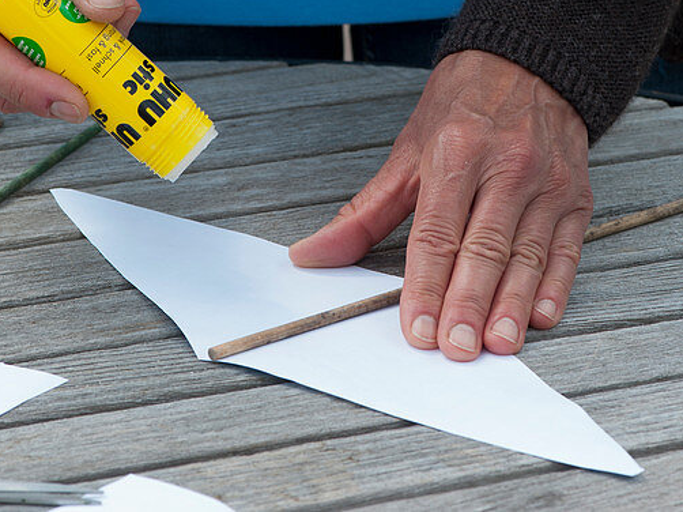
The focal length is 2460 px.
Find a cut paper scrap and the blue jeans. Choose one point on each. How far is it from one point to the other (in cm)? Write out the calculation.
Cut paper scrap: at (336, 352), depth ≈ 95.7 cm
Blue jeans: at (392, 52), depth ≈ 127.5 cm
Gap in the image plane ≈ 11.6 cm
Depth gap = 127.5 - 95.7 = 31.8 cm
Total distance = √(gap in the image plane² + depth gap²) = √(11.6² + 31.8²) = 33.8 cm
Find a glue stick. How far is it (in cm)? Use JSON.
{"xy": [82, 52], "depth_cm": 97.6}
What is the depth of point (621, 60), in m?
1.041
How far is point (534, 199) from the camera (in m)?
1.008
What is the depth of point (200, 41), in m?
1.264
